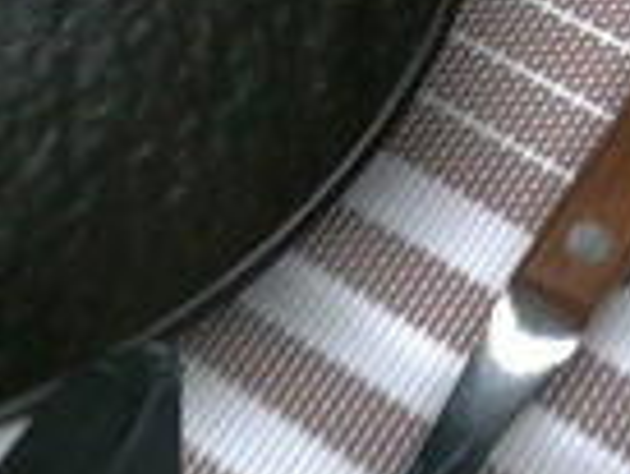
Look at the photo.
The fork at column 452, row 457 lies at roughly 6 in from the camera.
In camera coordinates, the point at column 425, row 273 has a depth of 6 in.
The point at column 315, row 158 lies at roughly 6 in from the camera.
From the lens, the point at column 393, row 227 is about 6 in away.
The depth of the point at column 604, row 407 is 6 in.
